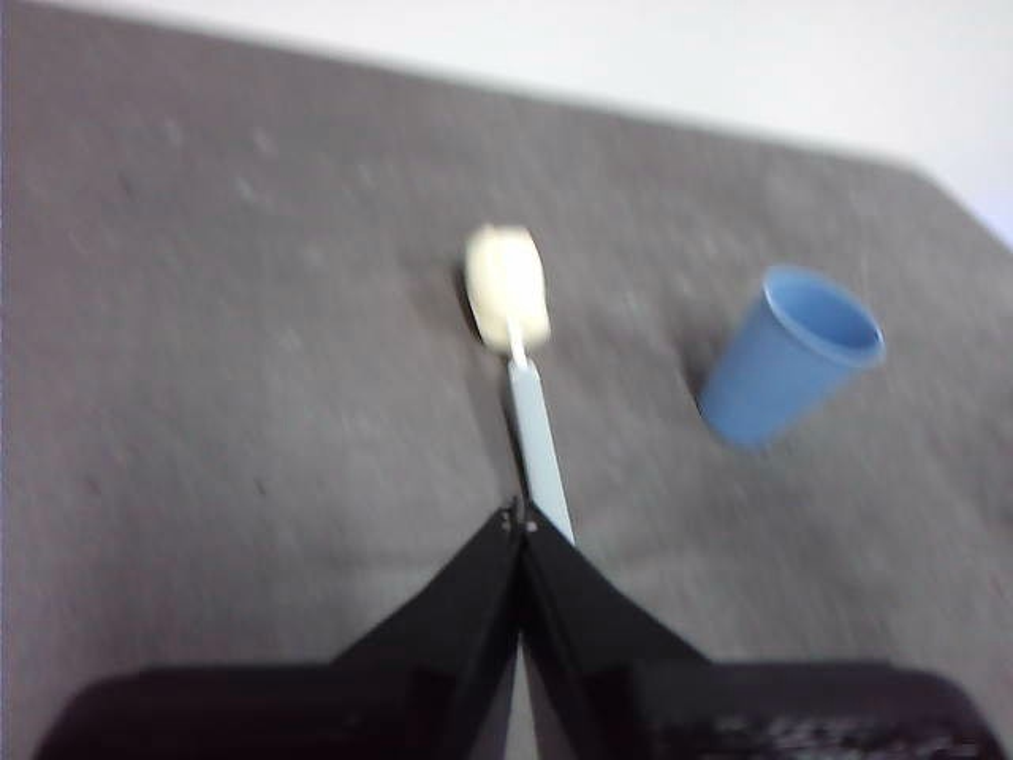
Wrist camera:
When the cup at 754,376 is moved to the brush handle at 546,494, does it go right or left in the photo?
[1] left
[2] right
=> [1] left
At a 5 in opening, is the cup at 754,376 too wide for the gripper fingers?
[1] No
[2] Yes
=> [1] No
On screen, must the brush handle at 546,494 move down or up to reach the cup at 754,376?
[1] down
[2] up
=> [2] up
